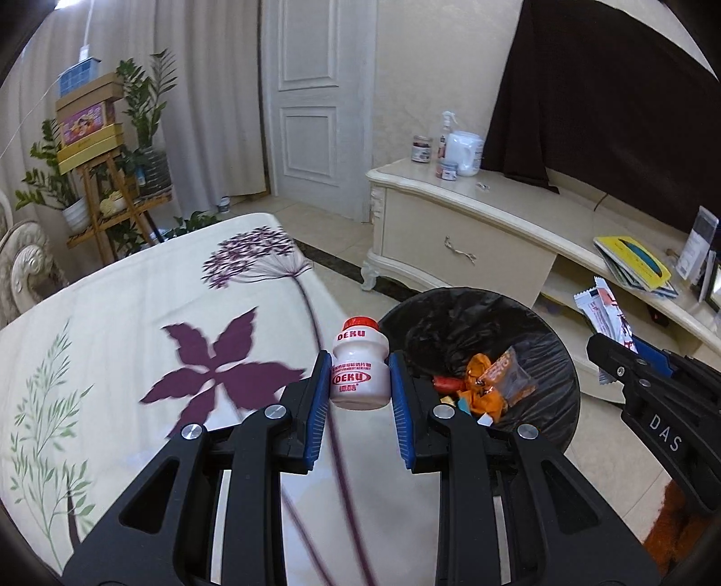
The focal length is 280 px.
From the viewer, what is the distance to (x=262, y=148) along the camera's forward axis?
73.52 inches

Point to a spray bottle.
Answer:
(445, 132)

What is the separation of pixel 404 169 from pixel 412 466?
997 mm

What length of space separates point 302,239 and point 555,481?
5.308 feet

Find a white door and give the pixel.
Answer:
(311,90)

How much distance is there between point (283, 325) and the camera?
0.719 feet

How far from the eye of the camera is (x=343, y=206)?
5.807ft

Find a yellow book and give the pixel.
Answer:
(630,256)

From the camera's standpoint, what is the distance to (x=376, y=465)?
0.14 meters

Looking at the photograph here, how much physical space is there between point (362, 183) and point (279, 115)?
0.85 metres

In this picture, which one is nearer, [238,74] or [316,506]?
[316,506]

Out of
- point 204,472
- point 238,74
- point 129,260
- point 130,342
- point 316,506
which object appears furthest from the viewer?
point 238,74

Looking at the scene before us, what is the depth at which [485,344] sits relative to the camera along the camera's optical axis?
0.39 m

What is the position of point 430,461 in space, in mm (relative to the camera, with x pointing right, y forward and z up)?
(19, 64, -46)

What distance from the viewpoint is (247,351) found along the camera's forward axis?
0.654ft

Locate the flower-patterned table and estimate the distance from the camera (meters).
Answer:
(134, 316), 0.222 meters

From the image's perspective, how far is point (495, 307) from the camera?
365mm

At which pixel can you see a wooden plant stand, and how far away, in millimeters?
[134,212], 857 millimeters

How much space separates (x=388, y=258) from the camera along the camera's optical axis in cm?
108.1

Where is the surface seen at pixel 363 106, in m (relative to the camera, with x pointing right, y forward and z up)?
(0.014, 1.284, 1.013)

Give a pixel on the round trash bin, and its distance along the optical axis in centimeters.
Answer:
(554,361), 29.0 centimeters

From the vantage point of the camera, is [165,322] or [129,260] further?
[129,260]

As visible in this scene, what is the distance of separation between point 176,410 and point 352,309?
1.00 metres
